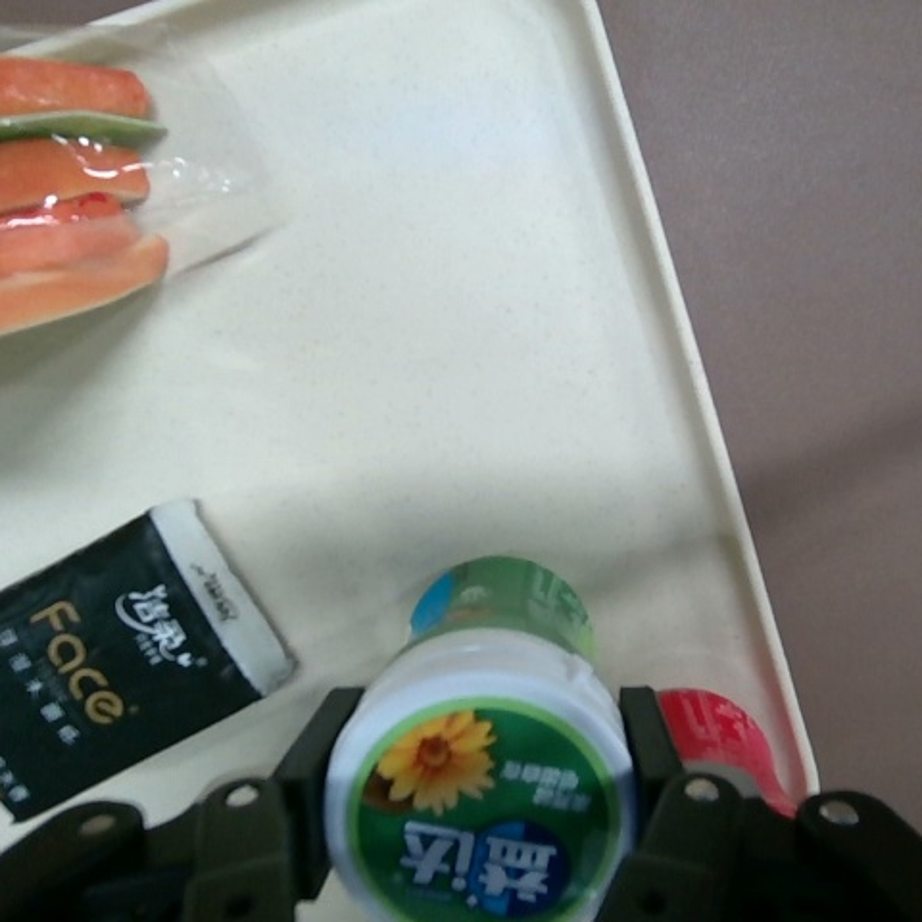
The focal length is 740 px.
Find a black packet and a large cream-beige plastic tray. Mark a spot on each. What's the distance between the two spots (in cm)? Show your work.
Black packet: at (91, 659), depth ≈ 17.6 cm
Large cream-beige plastic tray: at (500, 346), depth ≈ 19.5 cm
Offset across the image ≈ 12.4 cm
Depth offset = 19.5 − 17.6 = 1.9 cm
Total distance = √(offset across the image² + depth offset²) = √(12.4² + 1.9²) = 12.5 cm
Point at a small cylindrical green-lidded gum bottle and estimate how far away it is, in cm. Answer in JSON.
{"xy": [481, 759], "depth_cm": 12.1}
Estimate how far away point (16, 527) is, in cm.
20.1
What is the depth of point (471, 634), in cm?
13.5
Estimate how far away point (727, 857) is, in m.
0.090
